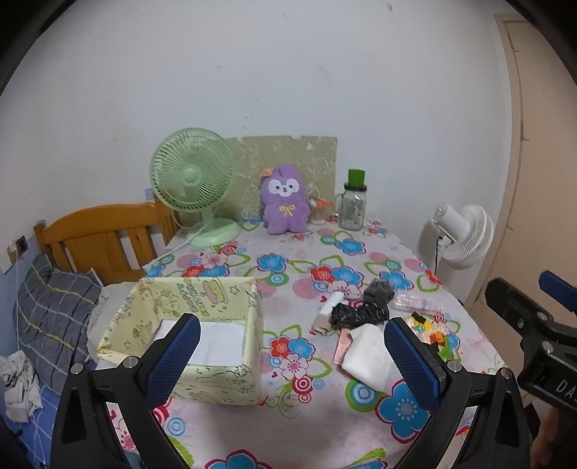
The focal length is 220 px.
Is the folded white cloth seen at (371, 355) farther from the camera than the green lid seen at (356, 178), or is it the other way around?
green lid
Is the pale yellow fabric box seen at (220, 299) farther from the camera than the bed seen at (103, 243), or is it the other way around?
bed
Is the green desk fan seen at (193, 182) farther from the camera than the crumpled black bag seen at (361, 314), or is it the other way around?
green desk fan
Is the purple plush toy seen at (285, 204) farther from the camera than the spot at pixel (263, 316), or is it the other way around?
purple plush toy seen at (285, 204)
Is the spot at pixel (409, 300) farther from the camera than the spot at pixel (239, 341), or is it the other way around?
spot at pixel (409, 300)
